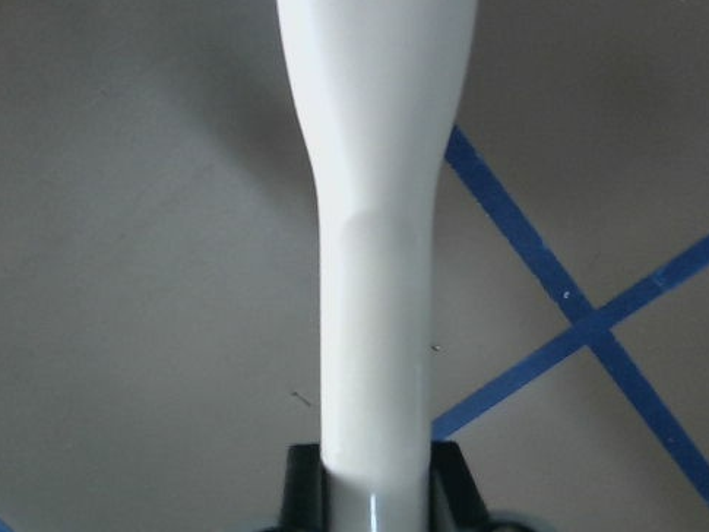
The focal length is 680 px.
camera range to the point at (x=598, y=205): 23.6cm
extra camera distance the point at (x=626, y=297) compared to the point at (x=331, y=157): 11.6cm
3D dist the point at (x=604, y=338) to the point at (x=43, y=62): 21.7cm
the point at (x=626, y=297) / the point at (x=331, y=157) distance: 15.8cm
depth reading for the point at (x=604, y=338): 25.5cm
